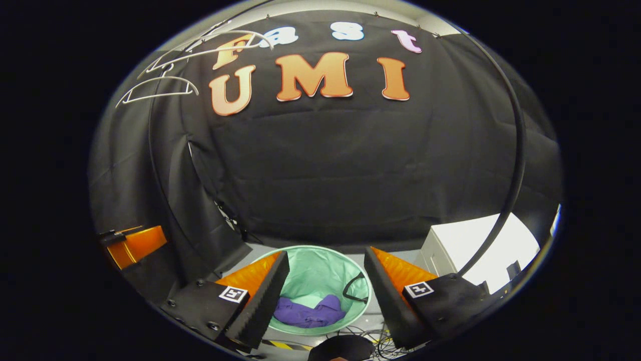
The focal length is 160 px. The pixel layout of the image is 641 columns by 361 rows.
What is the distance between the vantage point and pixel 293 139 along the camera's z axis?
75.3 cm

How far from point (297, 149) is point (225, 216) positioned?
2.667 feet

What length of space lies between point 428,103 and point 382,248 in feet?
3.900

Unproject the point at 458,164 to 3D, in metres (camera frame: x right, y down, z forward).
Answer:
(0.888, -0.145, 0.746)

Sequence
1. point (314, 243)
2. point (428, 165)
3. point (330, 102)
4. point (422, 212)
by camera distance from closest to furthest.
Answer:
point (330, 102)
point (428, 165)
point (422, 212)
point (314, 243)

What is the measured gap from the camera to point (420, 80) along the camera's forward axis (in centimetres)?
58.7

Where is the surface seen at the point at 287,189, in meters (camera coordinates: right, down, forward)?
(-0.192, 0.030, 0.884)

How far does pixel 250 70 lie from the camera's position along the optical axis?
0.568 m

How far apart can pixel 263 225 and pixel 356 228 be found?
633 mm

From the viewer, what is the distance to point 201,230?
80.4cm

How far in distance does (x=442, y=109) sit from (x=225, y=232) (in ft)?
5.617

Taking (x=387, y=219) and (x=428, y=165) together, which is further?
(x=387, y=219)

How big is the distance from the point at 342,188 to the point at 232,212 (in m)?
0.808

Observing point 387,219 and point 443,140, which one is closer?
point 443,140

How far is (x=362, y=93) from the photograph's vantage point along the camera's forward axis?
25.88 inches

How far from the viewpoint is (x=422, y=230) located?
3.149 feet

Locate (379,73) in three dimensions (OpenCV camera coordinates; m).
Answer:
(0.302, -0.654, 0.607)

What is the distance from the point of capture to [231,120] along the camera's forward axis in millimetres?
702

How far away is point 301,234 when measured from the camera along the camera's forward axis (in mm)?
1056

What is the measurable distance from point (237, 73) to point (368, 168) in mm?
939

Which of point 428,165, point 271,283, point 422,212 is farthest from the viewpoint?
point 422,212

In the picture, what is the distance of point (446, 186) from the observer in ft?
2.668
